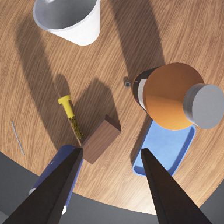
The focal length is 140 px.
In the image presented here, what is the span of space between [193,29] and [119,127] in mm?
235

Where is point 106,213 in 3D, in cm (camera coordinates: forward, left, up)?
(111.1, 5.9, -98.3)

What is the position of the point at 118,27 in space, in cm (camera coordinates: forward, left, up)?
(21.2, -1.0, 14.5)

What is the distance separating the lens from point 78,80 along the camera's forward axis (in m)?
0.23

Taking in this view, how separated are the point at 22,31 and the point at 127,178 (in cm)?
38.0

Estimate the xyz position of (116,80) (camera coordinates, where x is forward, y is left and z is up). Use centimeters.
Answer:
(23.3, -0.7, 5.4)

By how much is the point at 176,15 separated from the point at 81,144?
0.31 metres

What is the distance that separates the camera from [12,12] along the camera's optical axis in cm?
20.0

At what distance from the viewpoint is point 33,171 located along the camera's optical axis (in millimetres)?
282

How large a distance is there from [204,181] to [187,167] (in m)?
0.09

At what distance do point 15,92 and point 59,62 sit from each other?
0.375 ft

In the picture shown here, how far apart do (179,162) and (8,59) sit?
1.366 ft

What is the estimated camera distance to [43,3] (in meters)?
0.12

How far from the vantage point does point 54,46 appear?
22.1 cm

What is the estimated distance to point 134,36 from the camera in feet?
0.70

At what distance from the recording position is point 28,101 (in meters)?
0.24

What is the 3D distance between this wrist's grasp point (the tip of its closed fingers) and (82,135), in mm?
121

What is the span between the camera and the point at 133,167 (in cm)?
25.6

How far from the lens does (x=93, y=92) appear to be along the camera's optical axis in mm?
238
